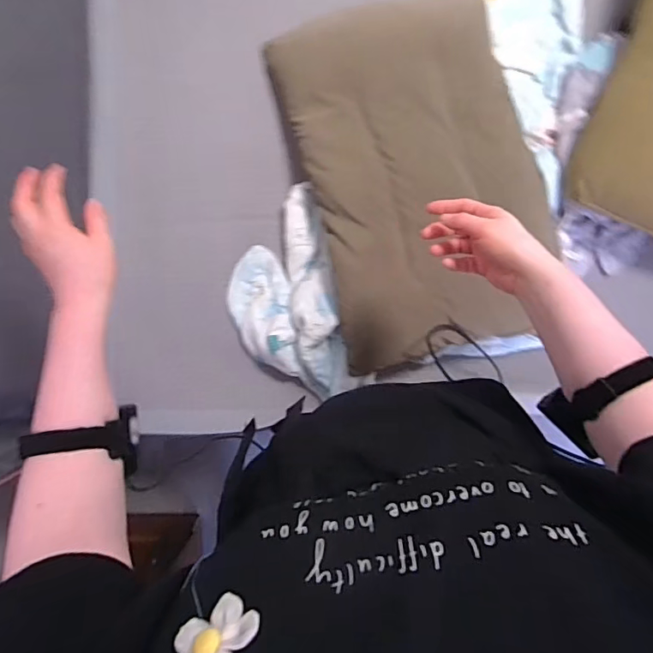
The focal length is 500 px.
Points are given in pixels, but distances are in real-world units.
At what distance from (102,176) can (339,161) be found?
44.6 centimetres

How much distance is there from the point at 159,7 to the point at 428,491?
975 mm

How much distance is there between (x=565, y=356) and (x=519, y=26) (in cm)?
80.4

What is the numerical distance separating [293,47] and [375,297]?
461mm

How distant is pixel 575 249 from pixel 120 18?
0.953m

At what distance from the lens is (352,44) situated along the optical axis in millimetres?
820

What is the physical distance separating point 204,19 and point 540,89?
0.664 meters

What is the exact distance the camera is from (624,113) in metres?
0.902

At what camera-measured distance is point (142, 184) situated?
930 millimetres

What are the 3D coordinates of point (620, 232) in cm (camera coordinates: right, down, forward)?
(55.4, -17.9, 95.9)

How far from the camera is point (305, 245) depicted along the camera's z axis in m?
0.968

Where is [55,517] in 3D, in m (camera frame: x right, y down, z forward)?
(-0.215, 0.150, 0.402)

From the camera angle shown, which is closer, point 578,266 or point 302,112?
point 302,112

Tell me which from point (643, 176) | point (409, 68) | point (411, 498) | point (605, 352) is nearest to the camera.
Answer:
point (411, 498)

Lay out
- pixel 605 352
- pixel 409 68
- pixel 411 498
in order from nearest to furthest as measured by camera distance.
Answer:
pixel 411 498, pixel 605 352, pixel 409 68

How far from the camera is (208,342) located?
101.4 cm

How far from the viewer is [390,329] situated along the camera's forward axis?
2.818 ft

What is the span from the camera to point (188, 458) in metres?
0.785

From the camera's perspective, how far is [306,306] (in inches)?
36.92

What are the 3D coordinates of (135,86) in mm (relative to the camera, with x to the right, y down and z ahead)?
(-356, -447, 901)

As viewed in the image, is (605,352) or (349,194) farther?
(349,194)

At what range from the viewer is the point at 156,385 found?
0.962 metres

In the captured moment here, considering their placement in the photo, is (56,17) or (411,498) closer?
(411,498)
